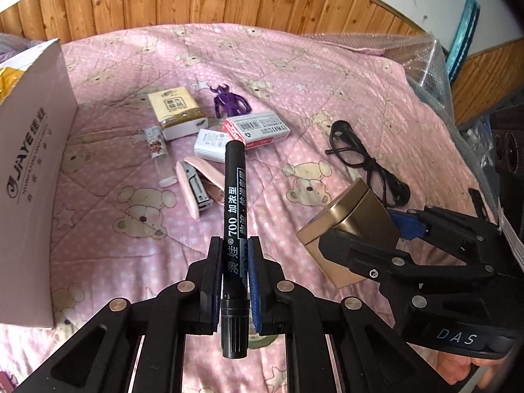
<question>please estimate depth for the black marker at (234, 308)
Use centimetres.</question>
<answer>10.0</answer>
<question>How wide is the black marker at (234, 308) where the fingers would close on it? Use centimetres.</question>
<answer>1.2</answer>
